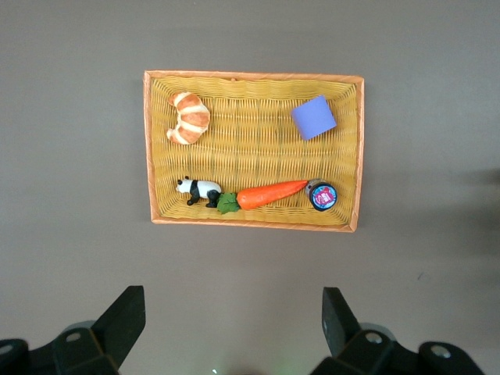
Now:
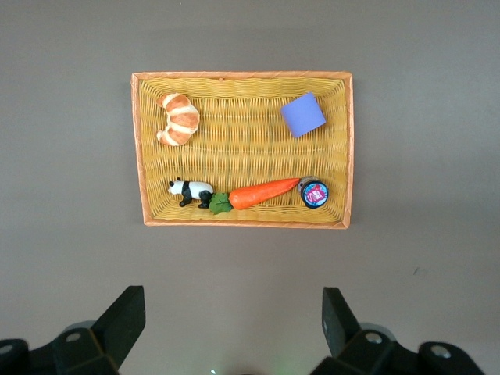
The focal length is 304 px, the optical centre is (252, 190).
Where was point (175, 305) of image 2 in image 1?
[179, 304]
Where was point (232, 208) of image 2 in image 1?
[239, 208]
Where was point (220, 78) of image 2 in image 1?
[232, 78]
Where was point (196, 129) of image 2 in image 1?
[206, 128]
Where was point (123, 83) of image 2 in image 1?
[135, 80]
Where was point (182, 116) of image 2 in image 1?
[193, 115]
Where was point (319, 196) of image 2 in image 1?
[327, 199]
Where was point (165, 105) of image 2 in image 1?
[176, 104]
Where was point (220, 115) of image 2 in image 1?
[230, 115]
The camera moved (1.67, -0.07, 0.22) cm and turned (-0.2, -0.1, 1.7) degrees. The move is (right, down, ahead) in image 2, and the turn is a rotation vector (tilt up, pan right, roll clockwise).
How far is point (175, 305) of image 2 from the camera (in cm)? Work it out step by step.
Same point in image 1: (179, 304)
Lens distortion: small
Corrected for the turn = (179, 304) rotated by (0.2, 0.1, -1.7) degrees = (183, 305)
Parallax in x = 183 - 175 = 8 px, too small to triangulate
Depth by eye ≈ 68.0 cm
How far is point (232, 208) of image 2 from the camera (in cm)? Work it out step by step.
Same point in image 1: (239, 208)
Lens distortion: small
Corrected for the turn = (239, 208) rotated by (0.2, 0.1, -1.7) degrees = (240, 207)
Parallax in x = 240 - 232 = 8 px, too small to triangulate
Depth by eye ≈ 61.0 cm
